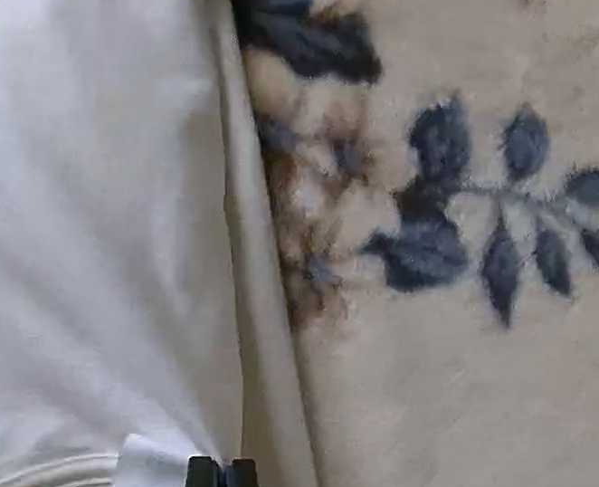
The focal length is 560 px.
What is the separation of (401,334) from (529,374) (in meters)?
0.04

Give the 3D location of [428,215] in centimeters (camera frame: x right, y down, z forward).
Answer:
(3.6, -0.8, 15.2)

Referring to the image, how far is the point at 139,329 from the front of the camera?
0.451ft

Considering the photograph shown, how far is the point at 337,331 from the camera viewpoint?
16.0 cm

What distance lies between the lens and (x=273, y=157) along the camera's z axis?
166mm

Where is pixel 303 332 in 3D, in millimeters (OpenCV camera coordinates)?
(1, 26, 163)

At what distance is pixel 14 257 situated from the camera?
14.3 cm

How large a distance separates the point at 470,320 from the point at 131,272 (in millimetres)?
92

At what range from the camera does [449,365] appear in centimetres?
14.9

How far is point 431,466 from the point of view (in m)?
0.15

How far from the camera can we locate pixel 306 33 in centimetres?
16.2

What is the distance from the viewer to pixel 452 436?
0.15 metres

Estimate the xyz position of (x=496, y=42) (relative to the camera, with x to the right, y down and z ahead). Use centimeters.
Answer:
(5.6, -5.8, 14.4)

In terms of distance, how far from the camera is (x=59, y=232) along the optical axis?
14.0 centimetres

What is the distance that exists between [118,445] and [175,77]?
0.344 ft

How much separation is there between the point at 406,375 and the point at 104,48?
12.5 centimetres

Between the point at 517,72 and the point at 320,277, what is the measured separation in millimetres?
82

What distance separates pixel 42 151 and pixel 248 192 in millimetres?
59
